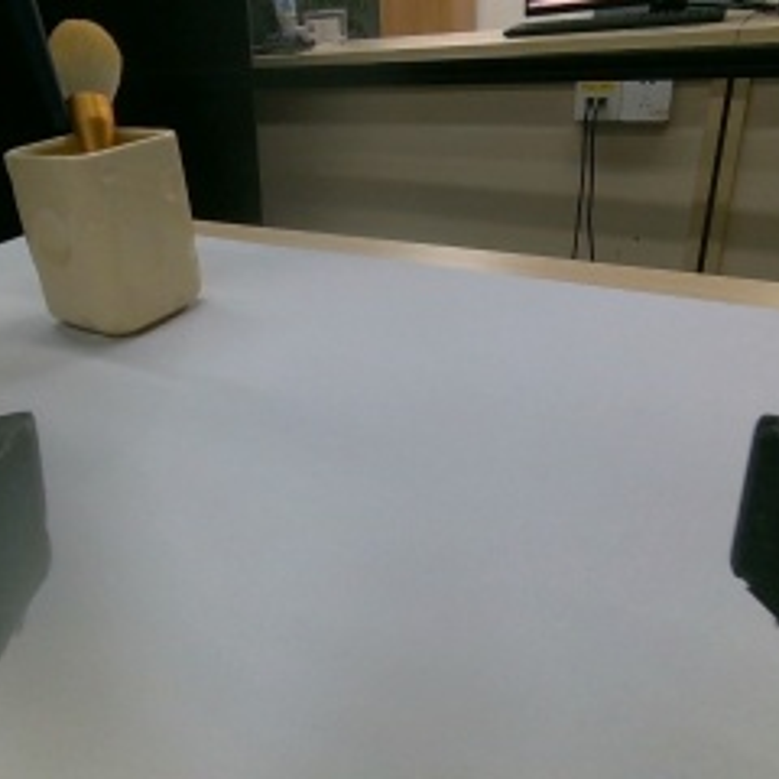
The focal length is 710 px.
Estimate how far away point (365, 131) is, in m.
1.620
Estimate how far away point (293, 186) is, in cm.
178.2
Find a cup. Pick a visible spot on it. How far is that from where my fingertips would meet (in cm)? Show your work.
Where the fingertips would meet: at (379, 429), depth ~ 11.2 cm
Cup: at (102, 202), depth ~ 38.5 cm
Ahead = object depth - fingertip depth = 38.5 - 11.2 = 27.3 cm
Right of the fingertips ~ -13.0 cm
Down from the fingertips ~ -10.8 cm
Straight-line distance = sqrt(ahead**2 + right**2 + down**2) = sqrt(27.3**2 + (-13.0)**2 + (-10.8)**2) = 32.1 cm
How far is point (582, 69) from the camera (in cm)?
102.2
